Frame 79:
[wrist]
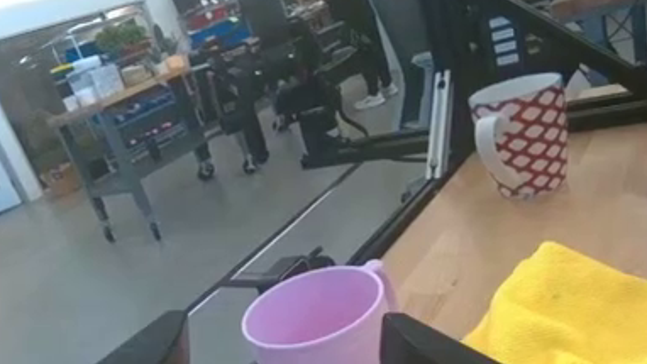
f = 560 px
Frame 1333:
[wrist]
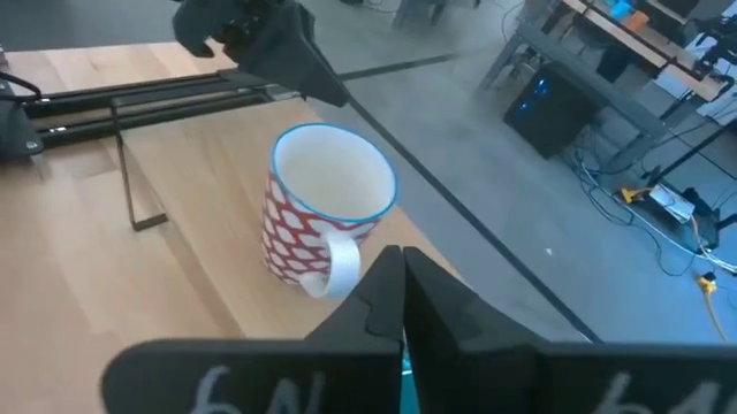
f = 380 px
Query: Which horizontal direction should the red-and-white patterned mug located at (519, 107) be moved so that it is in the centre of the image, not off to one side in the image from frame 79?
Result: left
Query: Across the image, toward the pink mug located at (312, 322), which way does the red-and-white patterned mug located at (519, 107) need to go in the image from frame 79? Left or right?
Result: left
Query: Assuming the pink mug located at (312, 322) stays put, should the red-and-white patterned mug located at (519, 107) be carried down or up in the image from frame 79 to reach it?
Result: down
